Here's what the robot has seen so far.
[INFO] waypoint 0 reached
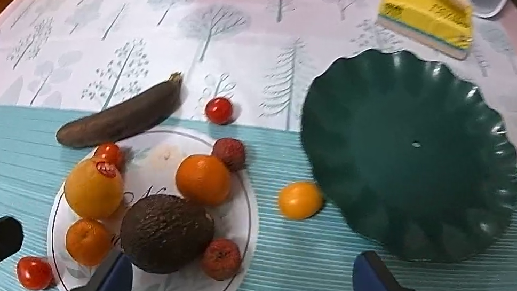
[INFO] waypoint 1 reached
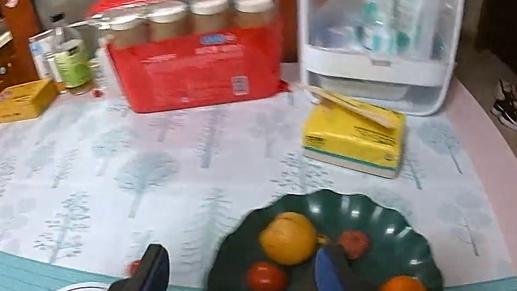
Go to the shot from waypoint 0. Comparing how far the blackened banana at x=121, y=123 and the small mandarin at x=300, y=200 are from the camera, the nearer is the small mandarin.
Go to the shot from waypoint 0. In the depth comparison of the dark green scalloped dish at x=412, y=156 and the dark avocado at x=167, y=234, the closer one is the dark avocado.
